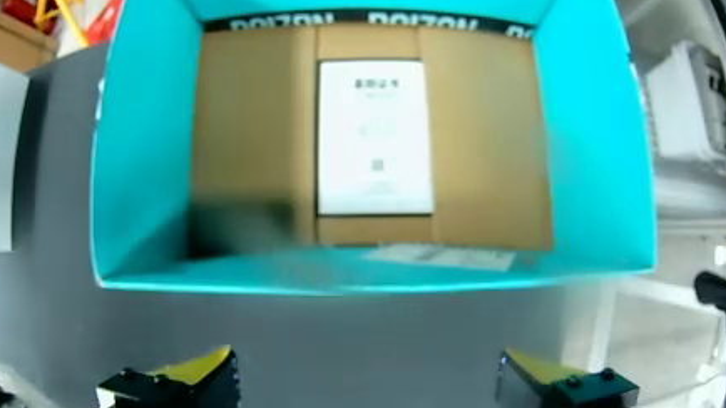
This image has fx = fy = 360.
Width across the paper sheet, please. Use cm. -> 11.1 cm
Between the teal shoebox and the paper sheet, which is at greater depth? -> the paper sheet
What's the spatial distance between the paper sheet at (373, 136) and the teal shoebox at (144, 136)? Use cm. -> 21.8 cm
